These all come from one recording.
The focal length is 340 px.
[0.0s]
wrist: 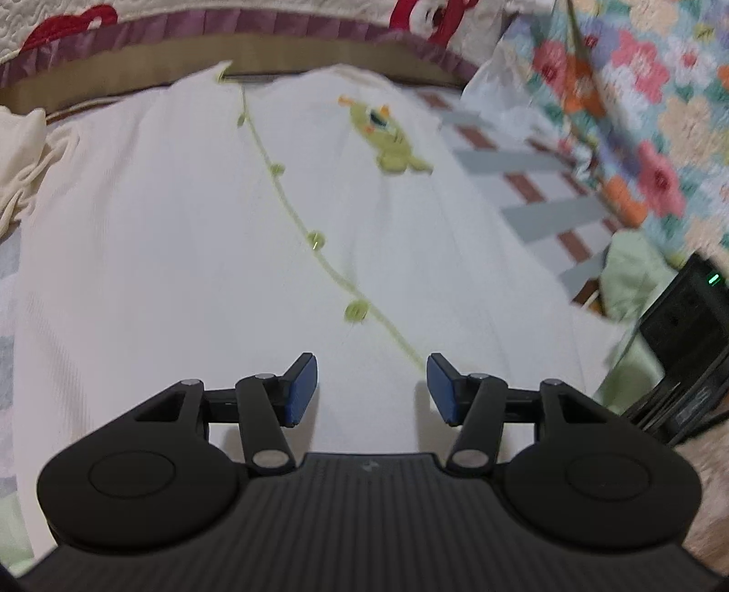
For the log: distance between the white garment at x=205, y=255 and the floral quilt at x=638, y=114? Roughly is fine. 81 cm
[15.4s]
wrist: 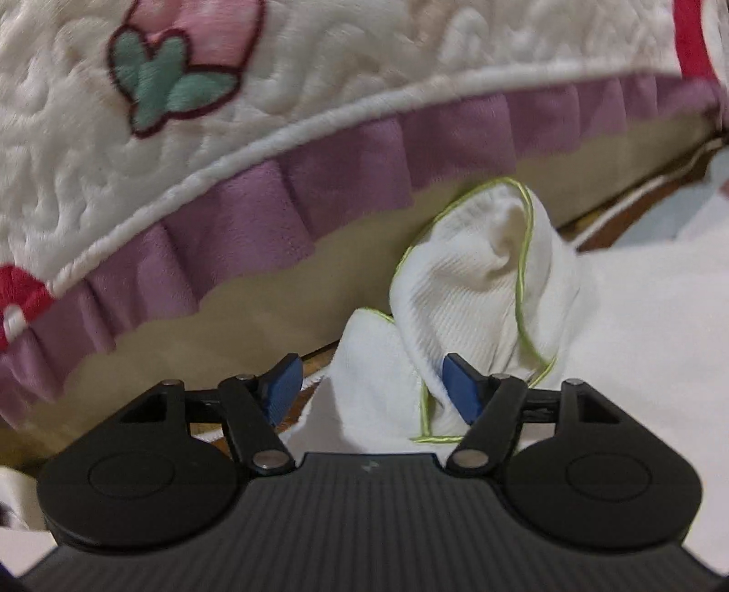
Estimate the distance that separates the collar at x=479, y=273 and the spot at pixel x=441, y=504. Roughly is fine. 16 cm
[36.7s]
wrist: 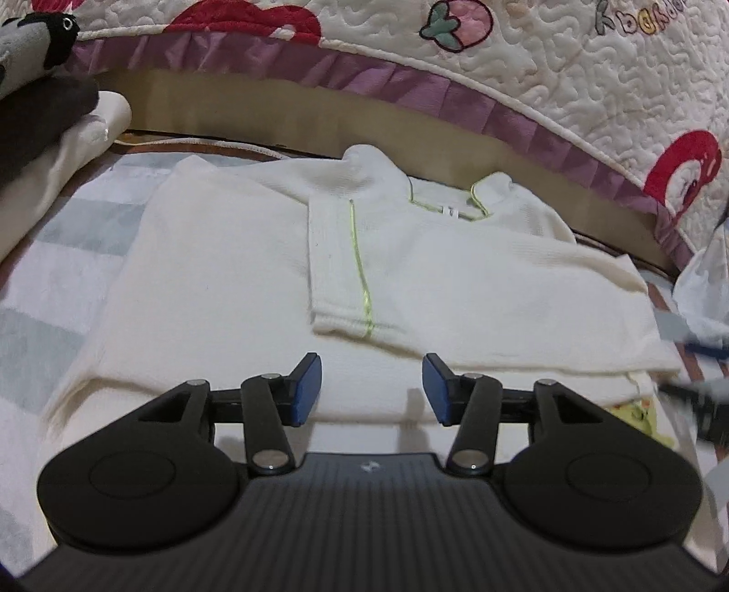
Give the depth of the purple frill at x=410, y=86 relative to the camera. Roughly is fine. 32 cm
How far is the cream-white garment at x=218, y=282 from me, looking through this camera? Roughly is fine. 20 cm
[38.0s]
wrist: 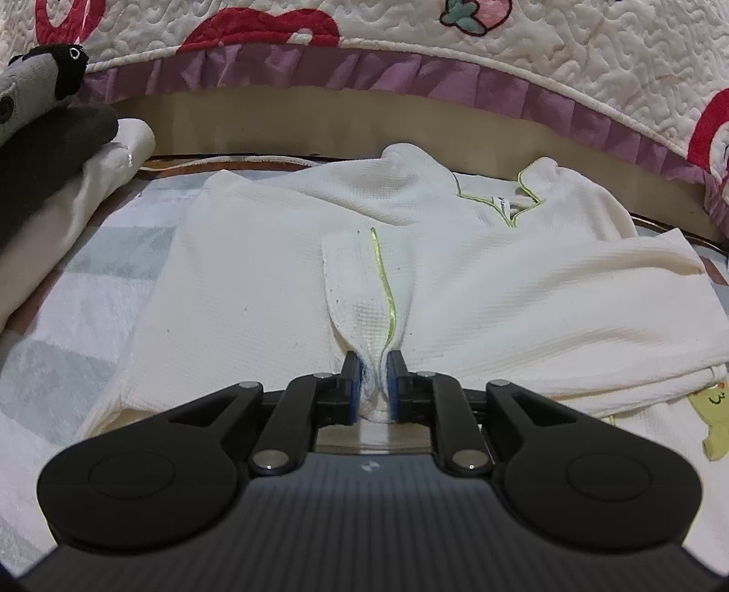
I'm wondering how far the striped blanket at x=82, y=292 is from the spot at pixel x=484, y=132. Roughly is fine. 41 cm
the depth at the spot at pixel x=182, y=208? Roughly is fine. 28 cm
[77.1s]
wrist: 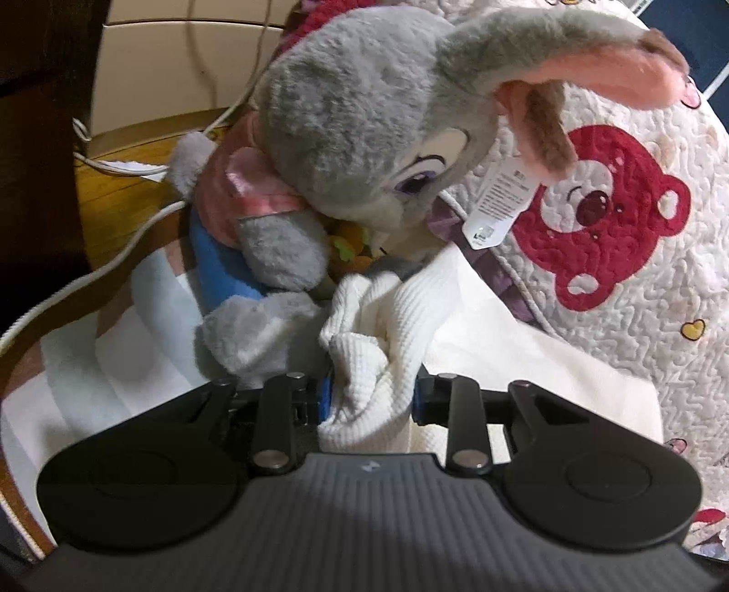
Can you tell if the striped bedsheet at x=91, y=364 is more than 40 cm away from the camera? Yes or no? no
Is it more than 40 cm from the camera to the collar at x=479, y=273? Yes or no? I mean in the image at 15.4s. no
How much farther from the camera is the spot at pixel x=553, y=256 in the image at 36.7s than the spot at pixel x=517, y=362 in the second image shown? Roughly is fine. 10 cm
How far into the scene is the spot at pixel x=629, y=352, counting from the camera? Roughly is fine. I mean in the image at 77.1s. 40 cm
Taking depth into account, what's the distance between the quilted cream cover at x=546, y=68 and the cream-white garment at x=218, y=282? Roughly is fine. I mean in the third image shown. 39 cm
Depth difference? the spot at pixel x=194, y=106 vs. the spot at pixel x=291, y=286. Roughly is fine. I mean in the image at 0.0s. 10 cm
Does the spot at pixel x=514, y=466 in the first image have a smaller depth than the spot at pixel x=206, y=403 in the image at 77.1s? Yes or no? yes
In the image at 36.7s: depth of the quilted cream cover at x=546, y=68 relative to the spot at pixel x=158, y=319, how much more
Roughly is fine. 13 cm
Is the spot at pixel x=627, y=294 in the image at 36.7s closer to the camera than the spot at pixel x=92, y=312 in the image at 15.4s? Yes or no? no
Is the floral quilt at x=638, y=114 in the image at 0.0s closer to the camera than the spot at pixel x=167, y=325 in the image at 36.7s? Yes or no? no
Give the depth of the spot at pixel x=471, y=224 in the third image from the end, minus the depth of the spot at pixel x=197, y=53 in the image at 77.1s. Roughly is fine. -5 cm
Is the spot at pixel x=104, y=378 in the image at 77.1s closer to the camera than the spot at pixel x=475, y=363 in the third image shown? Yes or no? no
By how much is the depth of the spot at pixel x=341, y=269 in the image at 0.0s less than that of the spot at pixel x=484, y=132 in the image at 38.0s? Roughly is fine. 7 cm
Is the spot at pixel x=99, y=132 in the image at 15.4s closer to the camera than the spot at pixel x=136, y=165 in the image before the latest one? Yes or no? yes
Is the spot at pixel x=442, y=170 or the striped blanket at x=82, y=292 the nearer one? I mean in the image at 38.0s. the striped blanket at x=82, y=292
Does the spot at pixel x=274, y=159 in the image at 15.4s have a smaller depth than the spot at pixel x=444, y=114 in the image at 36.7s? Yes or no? yes
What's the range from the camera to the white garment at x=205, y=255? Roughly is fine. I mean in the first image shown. 25 cm
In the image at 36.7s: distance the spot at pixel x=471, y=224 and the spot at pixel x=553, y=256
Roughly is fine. 9 cm
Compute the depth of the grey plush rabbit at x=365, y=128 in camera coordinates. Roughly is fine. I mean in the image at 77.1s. 21 cm
